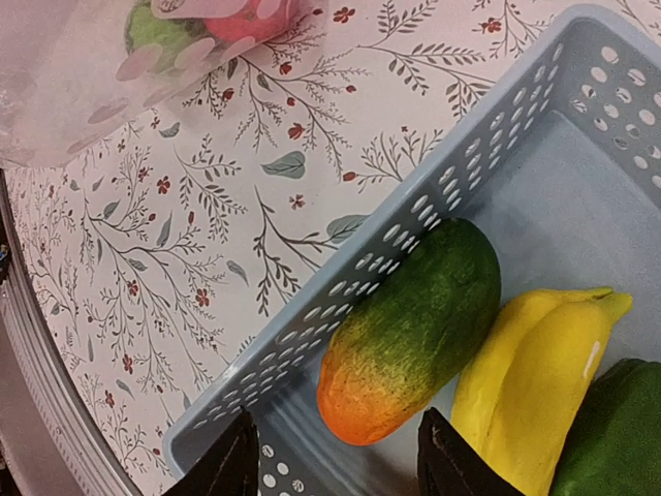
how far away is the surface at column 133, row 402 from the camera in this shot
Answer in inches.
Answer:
10.8 in
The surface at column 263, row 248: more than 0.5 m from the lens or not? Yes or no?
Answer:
no
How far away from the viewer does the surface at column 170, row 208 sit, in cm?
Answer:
26.7 cm
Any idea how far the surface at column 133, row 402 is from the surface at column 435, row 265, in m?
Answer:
0.301 m
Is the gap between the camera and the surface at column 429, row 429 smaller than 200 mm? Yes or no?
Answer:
yes
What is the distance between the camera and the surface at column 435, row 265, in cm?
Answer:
14.3 cm
